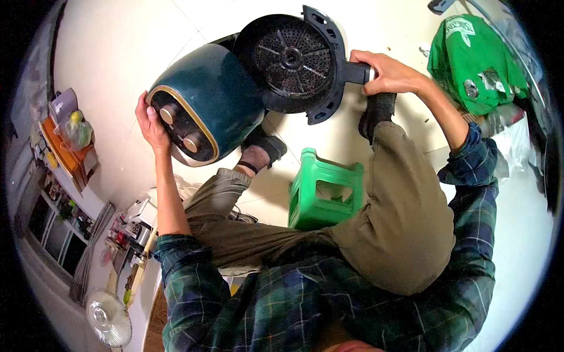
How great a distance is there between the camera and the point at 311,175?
0.612m

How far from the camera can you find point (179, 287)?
0.657ft

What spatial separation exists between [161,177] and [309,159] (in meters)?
0.493

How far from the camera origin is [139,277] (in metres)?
0.766

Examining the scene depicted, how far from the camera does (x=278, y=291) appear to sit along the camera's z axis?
22.1 cm

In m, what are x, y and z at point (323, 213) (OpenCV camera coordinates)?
(0.124, 0.131, 0.542)

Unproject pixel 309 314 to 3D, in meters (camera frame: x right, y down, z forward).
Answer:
(0.031, 0.172, 0.166)

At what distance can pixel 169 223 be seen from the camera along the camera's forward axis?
29.6 centimetres

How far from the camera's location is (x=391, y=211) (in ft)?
0.502

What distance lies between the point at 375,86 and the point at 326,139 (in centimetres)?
46.3

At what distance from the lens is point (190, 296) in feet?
0.635

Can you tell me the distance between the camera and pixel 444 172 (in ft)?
0.776

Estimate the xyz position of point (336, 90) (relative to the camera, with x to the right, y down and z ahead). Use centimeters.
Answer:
(9.5, -14.4, 29.0)

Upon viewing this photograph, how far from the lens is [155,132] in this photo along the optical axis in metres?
0.297
